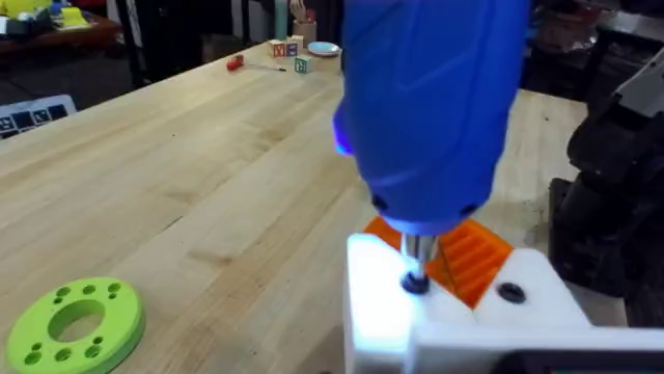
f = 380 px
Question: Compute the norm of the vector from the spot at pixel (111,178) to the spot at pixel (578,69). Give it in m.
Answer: Roughly 1.771 meters.

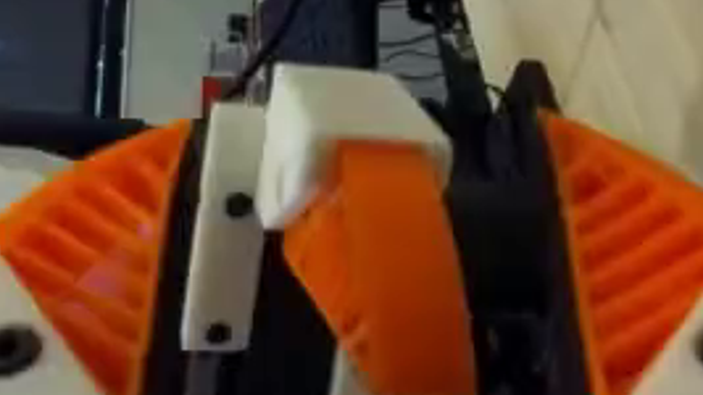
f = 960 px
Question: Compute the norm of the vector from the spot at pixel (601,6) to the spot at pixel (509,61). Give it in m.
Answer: Roughly 0.111 meters.

